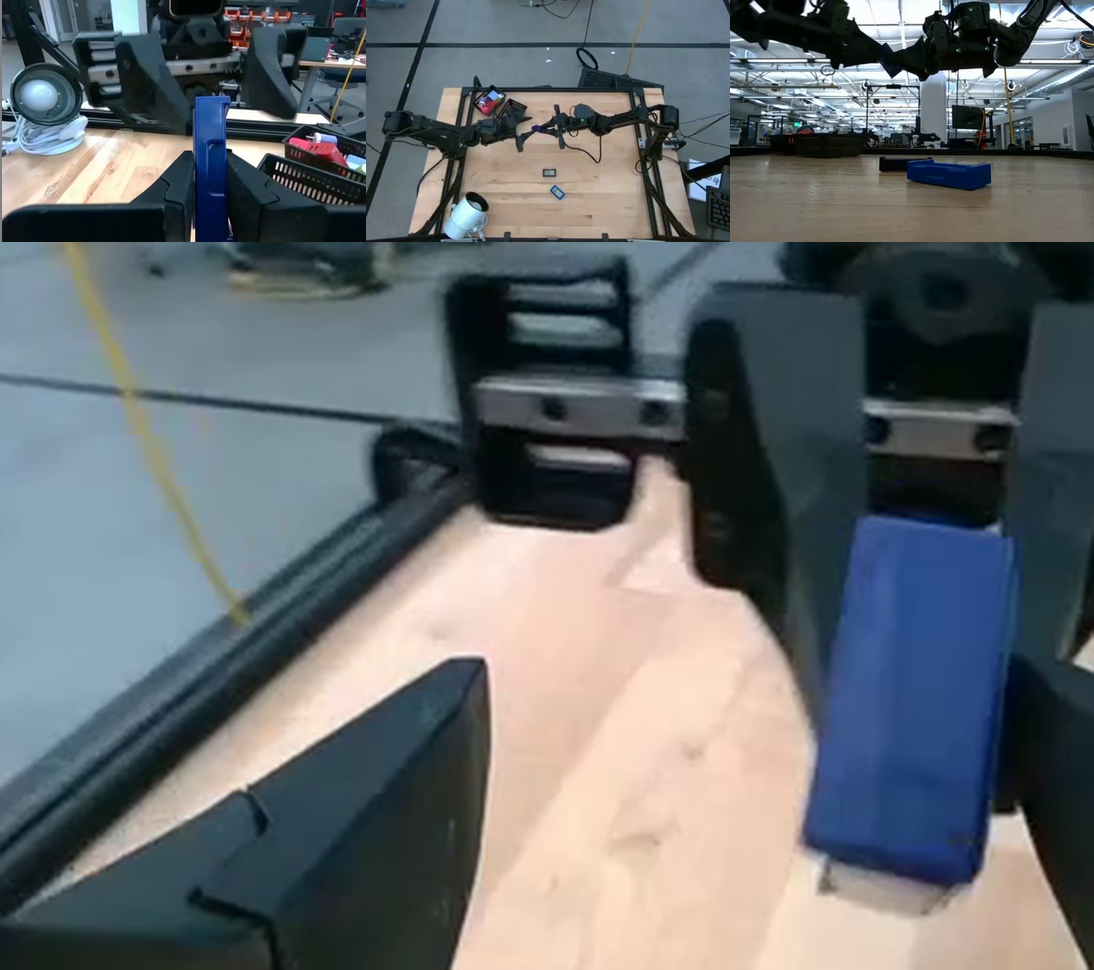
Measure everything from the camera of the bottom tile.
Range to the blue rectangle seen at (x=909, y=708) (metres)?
About 0.099 m.

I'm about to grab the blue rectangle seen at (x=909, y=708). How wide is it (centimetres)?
About 1.7 cm.

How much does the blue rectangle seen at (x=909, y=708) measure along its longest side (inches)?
About 1.4 in.

